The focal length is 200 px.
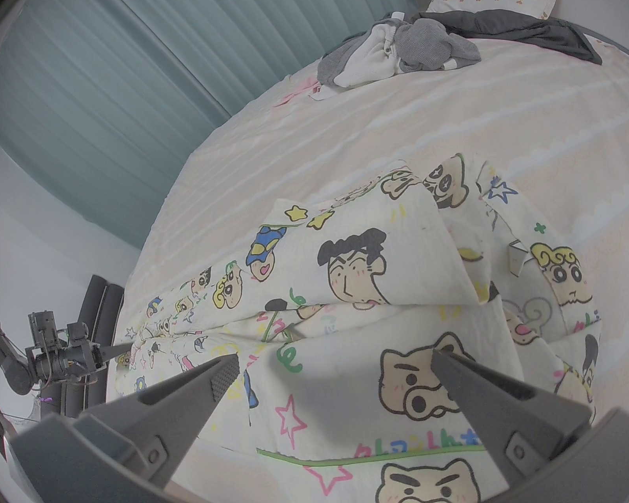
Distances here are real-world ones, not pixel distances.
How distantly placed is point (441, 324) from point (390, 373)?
3.3 cm

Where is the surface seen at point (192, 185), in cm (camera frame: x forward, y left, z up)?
(60.2, 40.4, 21.8)

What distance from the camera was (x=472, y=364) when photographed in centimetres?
5.8

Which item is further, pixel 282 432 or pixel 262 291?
pixel 262 291

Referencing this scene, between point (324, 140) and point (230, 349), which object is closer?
point (230, 349)

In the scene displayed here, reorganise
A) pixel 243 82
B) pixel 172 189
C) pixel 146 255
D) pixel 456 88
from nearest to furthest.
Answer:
pixel 456 88
pixel 146 255
pixel 172 189
pixel 243 82

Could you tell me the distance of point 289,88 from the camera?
2.114 ft

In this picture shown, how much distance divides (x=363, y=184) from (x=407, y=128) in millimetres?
94

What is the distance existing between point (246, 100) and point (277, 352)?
154.3 centimetres

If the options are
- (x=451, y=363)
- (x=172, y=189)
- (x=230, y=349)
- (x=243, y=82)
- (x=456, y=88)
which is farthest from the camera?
(x=243, y=82)

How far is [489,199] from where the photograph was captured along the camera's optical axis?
117mm

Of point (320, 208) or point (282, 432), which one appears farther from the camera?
point (320, 208)

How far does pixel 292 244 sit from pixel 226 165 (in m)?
0.45

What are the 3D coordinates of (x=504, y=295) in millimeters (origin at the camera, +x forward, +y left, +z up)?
(89, -112, -25)

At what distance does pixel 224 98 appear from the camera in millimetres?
1088

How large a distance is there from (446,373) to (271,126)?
0.55 meters

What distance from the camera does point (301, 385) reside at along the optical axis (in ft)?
0.32

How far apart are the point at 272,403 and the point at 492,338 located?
0.390ft

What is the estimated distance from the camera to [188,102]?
1.05 metres

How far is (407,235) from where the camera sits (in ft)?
0.32

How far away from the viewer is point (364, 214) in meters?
0.13

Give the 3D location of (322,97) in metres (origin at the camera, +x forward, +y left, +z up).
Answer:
(0.383, -0.012, 0.339)

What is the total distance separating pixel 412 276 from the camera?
0.09 meters
